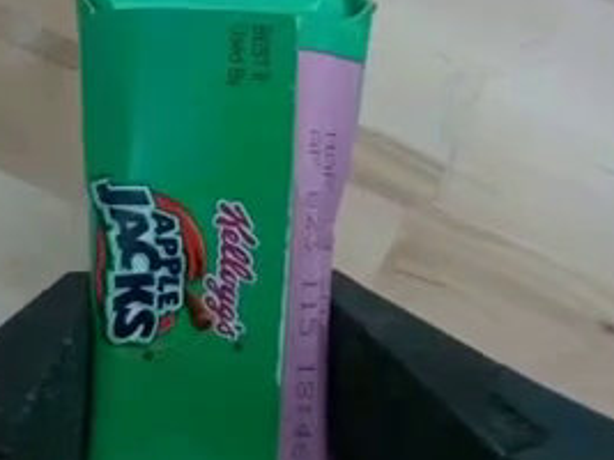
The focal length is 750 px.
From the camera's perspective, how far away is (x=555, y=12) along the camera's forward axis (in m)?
0.230

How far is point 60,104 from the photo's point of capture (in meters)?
0.208

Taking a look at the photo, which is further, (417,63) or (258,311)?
(417,63)

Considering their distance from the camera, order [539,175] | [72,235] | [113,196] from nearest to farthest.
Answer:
[113,196]
[72,235]
[539,175]

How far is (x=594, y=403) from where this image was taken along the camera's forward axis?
9.33 inches

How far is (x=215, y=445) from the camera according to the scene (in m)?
0.093

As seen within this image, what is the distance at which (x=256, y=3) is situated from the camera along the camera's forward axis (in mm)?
85

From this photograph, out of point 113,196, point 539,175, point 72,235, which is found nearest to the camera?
point 113,196

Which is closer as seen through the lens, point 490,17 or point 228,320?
point 228,320

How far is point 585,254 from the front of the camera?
0.234 meters

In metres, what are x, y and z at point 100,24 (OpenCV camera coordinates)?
(-0.024, -0.024, 0.082)

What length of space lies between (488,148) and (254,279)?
15.3 cm

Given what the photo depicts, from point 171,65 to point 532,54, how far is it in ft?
0.554

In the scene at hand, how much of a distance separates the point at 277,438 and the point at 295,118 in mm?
39

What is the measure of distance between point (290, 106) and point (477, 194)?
0.150 metres

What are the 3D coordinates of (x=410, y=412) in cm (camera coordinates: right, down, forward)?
(1.0, 1.8, 7.9)

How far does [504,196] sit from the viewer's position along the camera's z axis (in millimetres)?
230

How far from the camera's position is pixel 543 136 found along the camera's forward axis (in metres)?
0.231

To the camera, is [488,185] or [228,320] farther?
[488,185]

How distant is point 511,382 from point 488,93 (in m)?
0.162

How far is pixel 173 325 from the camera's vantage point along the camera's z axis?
89 millimetres

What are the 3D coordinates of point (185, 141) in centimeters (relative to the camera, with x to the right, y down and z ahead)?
(-1.4, -1.0, 8.5)
